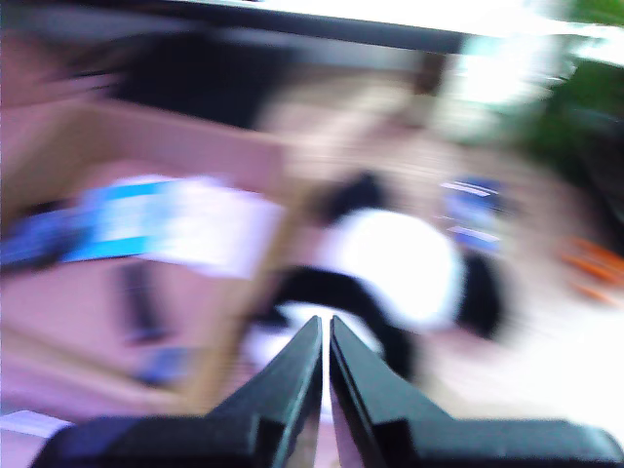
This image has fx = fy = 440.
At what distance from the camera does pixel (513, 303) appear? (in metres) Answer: 0.35 m
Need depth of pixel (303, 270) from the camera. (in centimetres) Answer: 31 cm
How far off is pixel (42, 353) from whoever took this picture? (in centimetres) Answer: 31 cm
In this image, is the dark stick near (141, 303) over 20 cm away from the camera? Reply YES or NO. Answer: YES
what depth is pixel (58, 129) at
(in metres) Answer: 0.38 m
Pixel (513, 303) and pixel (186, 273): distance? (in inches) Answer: 10 in
